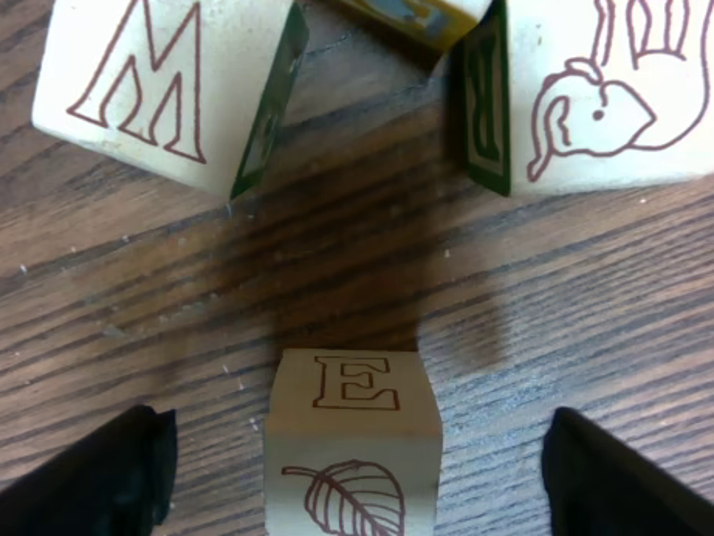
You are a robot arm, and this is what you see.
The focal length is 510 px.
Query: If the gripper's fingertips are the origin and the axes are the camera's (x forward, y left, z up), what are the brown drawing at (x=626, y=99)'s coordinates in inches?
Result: (-1.1, -1.6, 2.2)
